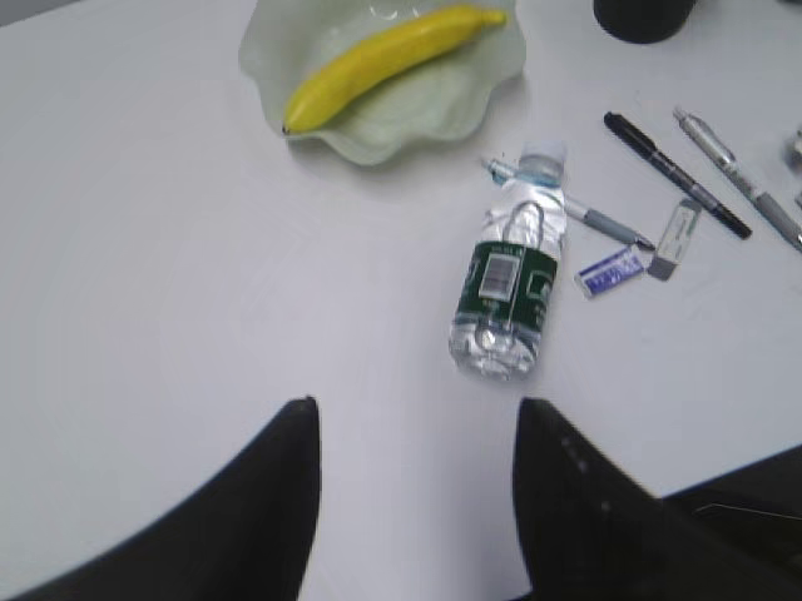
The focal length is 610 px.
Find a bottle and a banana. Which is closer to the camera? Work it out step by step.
Bottle: pixel (496, 326), depth ~ 38.7 cm
Banana: pixel (402, 46), depth ~ 48.1 cm
Depths: 38.7 < 48.1
Answer: bottle
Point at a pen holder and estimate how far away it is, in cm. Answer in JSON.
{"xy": [642, 21], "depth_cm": 49.1}
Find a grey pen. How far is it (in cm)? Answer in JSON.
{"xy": [697, 130], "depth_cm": 47.4}
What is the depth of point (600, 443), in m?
0.415
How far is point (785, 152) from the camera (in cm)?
47.1
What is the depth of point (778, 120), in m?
0.479
